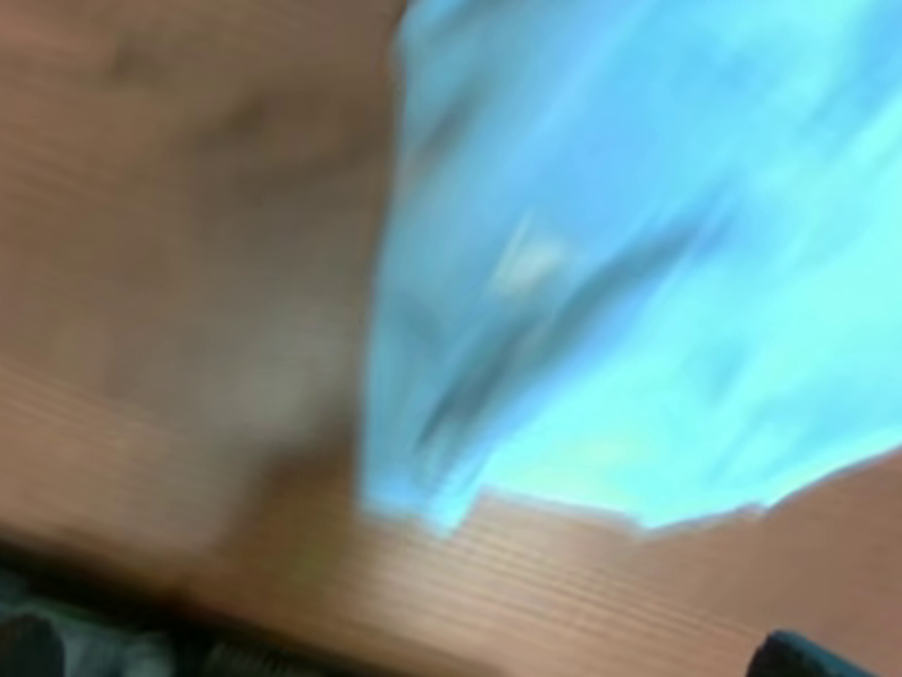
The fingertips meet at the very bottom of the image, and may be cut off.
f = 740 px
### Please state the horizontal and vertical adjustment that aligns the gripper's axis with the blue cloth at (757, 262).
right 3.9 inches; up 0.6 inches

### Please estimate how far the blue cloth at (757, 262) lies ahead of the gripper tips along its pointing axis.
5.2 inches

